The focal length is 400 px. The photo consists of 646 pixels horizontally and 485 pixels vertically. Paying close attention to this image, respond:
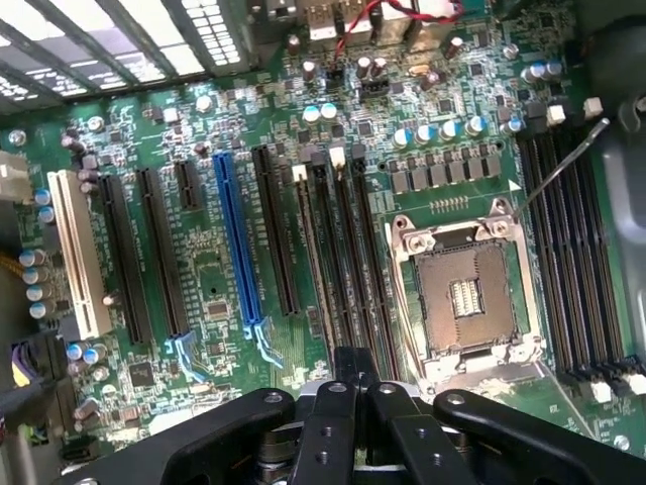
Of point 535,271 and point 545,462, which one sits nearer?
point 545,462

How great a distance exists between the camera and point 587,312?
220mm

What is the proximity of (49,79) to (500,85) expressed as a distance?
0.758 feet

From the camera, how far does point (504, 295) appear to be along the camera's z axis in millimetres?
220

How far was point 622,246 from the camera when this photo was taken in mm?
221

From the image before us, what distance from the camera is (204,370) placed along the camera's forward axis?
218 millimetres

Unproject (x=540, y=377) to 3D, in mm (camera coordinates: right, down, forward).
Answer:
(120, 71, 216)

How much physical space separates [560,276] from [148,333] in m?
0.229

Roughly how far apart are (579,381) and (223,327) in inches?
7.61

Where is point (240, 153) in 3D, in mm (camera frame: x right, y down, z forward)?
(-45, -51, 217)

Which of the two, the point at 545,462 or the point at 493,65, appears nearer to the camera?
the point at 545,462

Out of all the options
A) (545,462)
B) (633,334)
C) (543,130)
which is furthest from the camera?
(633,334)

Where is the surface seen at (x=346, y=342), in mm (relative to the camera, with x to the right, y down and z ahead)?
(13, 52, 217)

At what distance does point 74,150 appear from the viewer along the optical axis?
207 mm

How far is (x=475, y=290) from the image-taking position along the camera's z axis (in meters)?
0.221

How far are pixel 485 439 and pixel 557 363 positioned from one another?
0.518 feet

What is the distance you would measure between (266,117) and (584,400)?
24.0 cm

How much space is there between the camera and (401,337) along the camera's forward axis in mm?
219

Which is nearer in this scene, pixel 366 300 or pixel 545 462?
pixel 545 462

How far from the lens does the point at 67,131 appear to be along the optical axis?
0.696 ft

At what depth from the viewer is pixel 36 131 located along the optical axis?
21.2 centimetres

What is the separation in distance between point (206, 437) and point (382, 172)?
6.57 inches

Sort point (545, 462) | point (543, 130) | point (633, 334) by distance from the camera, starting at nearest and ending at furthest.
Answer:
1. point (545, 462)
2. point (543, 130)
3. point (633, 334)
